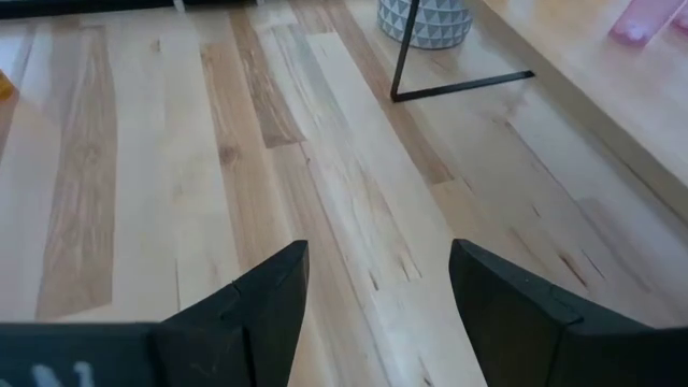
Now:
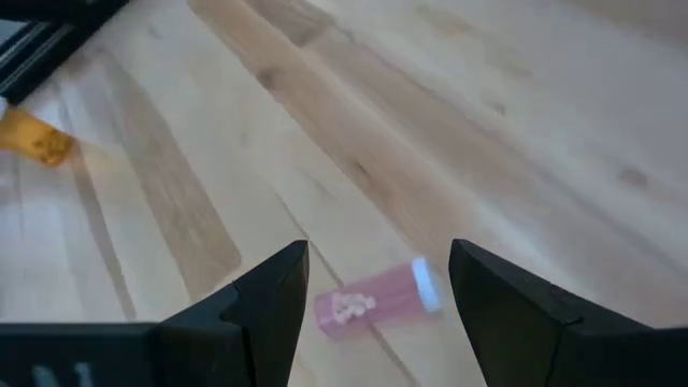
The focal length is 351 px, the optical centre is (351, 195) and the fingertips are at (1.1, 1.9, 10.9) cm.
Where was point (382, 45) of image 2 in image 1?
[324, 184]
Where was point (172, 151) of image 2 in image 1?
[107, 165]
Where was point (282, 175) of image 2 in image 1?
[190, 246]
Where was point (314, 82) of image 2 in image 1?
[260, 181]
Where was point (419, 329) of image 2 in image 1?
out of view
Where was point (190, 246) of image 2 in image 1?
[68, 263]
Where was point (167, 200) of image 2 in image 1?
[73, 204]
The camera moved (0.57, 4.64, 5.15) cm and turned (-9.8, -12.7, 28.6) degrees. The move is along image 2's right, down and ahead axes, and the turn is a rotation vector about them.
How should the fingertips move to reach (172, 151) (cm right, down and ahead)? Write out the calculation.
Match in image 1: (107, 165)
Lens distortion: small
With the camera's turn undone = (107, 165) rotated by (9.8, 12.7, -28.6) degrees = (205, 203)
Shift in y = 203 − 151 = 52 px
Pixels from centre = 203 − 195 = 8 px
Depth = (focal length × move down − pixels from centre × move ahead) ÷ shift = (351 × 4.64 − 8 × 5.15) ÷ 52 = (1628.64 − 41.2) ÷ 52 = 1587.44 ÷ 52 = 30.5 cm
Right of the camera ≈ -15.7 cm
Down from the camera ≈ -3.9 cm
From the fingertips = (right, down, depth) − fingertips = (-15.7, -3.9, 30.5) − (1.1, 1.9, 10.9) = (-16.8, -5.8, 19.6) cm
Between the fingers? no
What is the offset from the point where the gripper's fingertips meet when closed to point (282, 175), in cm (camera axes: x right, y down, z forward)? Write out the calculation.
Match in image 1: (190, 246)
Lens distortion: small
With the camera's turn undone = (190, 246) rotated by (9.8, 12.7, -28.6) degrees = (302, 233)
Shift in y = 233 − 175 = 58 px
Pixels from centre = 233 − 195 = 38 px
Depth = (focal length × move down − pixels from centre × move ahead) ÷ shift = (351 × 4.64 − 38 × 5.15) ÷ 58 = (1628.64 − 195.7) ÷ 58 = 1432.94 ÷ 58 = 24.7 cm
Right of the camera = (x − centre x) × depth ÷ focal length = (282 − 351) × 24.7 ÷ 351 = -4.9 cm
Down from the camera = (y − centre y) × depth ÷ focal length = (175 − 195) × 24.7 ÷ 351 = -1.4 cm
From the fingertips = (right, down, depth) − fingertips = (-4.9, -1.4, 24.7) − (1.1, 1.9, 10.9) = (-6.0, -3.3, 13.8) cm
Between the fingers? no
